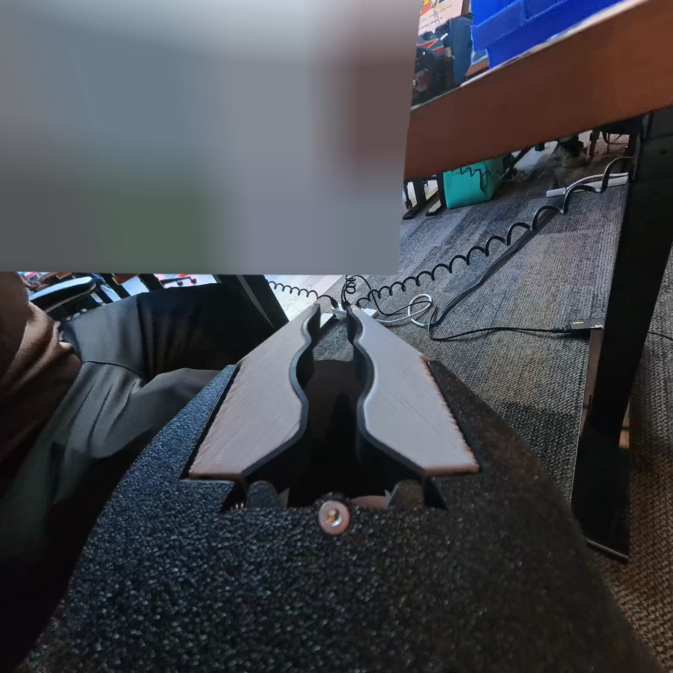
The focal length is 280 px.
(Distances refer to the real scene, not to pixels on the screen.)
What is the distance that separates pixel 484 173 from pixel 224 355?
2.132m

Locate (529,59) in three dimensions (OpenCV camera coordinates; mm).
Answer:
(74, -106, 108)

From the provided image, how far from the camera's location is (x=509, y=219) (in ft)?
5.137

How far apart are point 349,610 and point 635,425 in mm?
835

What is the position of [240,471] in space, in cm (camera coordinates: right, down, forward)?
(-2.1, 3.0, 6.3)

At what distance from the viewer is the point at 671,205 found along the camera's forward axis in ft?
1.143

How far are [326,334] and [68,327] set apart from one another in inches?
39.65

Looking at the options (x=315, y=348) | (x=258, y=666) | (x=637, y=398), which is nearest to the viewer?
(x=258, y=666)

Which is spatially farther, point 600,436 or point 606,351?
point 600,436

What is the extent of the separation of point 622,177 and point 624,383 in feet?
5.124

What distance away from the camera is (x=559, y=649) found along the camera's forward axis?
1.50 inches

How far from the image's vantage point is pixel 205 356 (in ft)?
1.526

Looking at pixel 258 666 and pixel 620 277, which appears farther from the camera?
pixel 620 277

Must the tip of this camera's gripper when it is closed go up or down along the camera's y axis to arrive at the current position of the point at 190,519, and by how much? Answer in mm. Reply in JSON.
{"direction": "down", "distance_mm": 49}

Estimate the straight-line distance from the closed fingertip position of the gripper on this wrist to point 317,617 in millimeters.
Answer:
125

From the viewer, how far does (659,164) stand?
0.333 meters

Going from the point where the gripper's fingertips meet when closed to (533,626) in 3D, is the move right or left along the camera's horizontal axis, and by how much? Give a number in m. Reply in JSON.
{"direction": "right", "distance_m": 0.028}

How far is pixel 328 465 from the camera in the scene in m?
0.225

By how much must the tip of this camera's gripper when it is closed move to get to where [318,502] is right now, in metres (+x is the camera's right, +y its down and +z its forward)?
(-0.003, 0.047, -0.097)

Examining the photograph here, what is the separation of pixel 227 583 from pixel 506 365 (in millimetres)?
935

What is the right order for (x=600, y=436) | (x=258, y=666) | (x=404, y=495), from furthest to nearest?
(x=600, y=436) → (x=404, y=495) → (x=258, y=666)

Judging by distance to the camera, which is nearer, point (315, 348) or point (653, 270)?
point (653, 270)

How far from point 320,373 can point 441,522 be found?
0.202 m

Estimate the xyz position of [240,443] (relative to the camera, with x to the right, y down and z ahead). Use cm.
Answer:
(-2.3, 2.6, 6.9)

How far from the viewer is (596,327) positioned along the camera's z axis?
0.772 m

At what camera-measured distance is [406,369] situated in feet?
0.306

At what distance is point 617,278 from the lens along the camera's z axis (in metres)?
0.418
